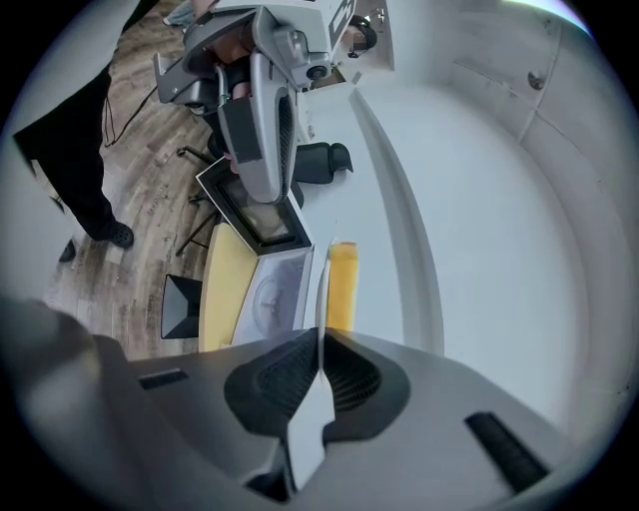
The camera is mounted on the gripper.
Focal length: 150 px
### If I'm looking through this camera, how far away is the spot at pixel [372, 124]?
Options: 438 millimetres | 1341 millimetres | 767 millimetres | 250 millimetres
1341 millimetres

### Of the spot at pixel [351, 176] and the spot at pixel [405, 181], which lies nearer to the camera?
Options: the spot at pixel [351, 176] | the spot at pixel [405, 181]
the spot at pixel [405, 181]

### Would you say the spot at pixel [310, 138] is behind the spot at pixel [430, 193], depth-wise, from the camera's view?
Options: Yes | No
Yes

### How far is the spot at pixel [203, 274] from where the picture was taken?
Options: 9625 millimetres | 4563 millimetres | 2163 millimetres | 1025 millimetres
1025 millimetres

